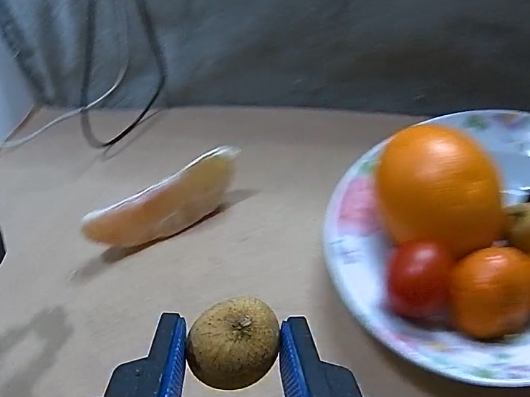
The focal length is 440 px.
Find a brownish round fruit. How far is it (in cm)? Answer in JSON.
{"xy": [232, 353], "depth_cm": 10.8}
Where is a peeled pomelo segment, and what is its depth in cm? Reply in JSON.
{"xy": [165, 207], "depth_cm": 28.3}
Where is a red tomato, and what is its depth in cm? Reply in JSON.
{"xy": [418, 277], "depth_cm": 16.3}
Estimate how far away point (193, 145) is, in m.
0.362
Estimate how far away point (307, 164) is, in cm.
30.3
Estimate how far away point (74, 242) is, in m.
0.320
